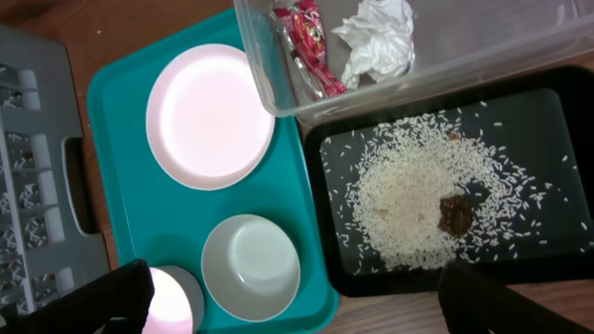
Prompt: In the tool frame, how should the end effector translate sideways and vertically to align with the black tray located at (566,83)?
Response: right by 10.0 inches and up by 1.0 inches

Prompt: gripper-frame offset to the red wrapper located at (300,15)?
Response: right by 0.2 inches, up by 3.4 inches and forward by 12.5 inches

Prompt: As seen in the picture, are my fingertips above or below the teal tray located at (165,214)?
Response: below

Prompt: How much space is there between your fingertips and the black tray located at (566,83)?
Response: 13.1 inches

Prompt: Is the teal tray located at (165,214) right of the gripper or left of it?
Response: left

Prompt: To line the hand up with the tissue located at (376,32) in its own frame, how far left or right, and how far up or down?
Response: right by 3.1 inches and up by 2.7 inches

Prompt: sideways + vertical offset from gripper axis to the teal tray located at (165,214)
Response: left by 7.2 inches and down by 6.6 inches

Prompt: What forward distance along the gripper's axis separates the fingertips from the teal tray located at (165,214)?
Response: 11.2 inches

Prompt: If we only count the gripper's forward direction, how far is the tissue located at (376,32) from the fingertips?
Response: 10.0 inches

